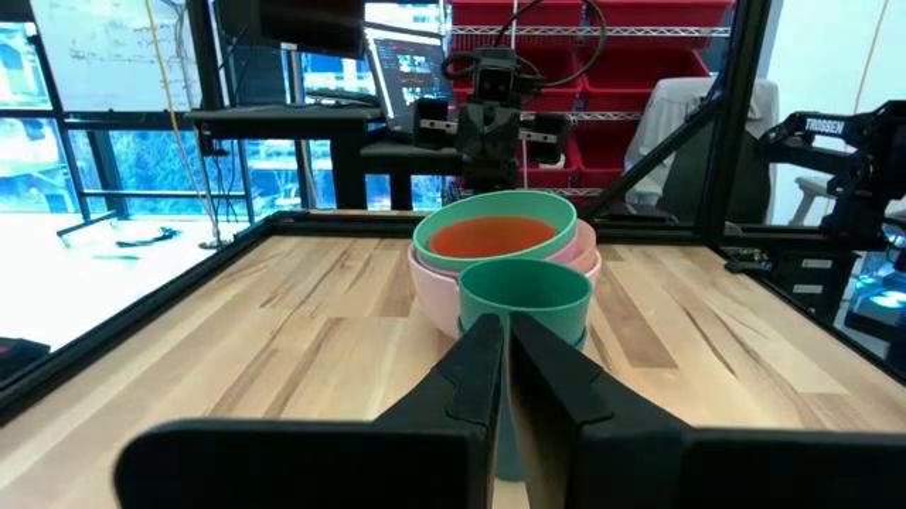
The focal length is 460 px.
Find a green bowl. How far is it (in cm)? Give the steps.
Pixel: (540, 205)
Edges: (413, 241), (577, 216)
Span in the image = √((577 − 413)² + (241 − 216)²) = 166 px
True span ≈ 15.1 cm
Depth = focal length × true span / span in the image = 460 × 15.1 / 166 = 41.8 cm
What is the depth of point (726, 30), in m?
1.885
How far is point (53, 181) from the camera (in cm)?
322.7
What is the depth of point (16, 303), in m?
2.393
